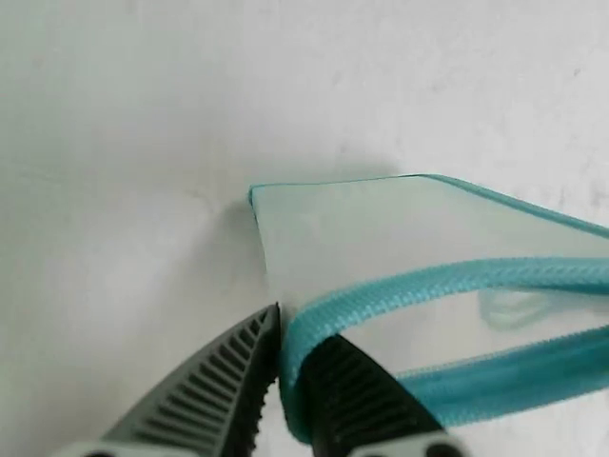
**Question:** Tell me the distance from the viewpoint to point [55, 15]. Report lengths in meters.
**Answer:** 0.327 m.

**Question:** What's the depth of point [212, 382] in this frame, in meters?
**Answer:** 0.097 m.

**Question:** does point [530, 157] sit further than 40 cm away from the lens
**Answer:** No.

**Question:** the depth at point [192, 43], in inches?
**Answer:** 12.7 in.

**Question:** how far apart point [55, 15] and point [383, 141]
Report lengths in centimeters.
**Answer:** 26.7 cm.

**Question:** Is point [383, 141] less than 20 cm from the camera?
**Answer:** No.

